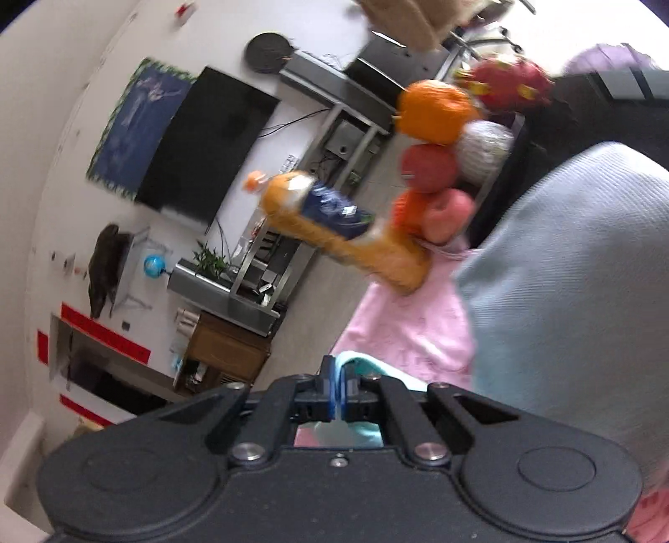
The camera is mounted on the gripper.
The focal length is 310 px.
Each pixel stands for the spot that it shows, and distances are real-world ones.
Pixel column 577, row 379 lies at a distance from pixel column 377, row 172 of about 2164 mm.
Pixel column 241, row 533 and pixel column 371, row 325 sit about 505 mm from each other.
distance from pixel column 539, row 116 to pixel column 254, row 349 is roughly 2432 mm
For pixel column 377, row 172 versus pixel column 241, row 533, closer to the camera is pixel column 241, row 533.
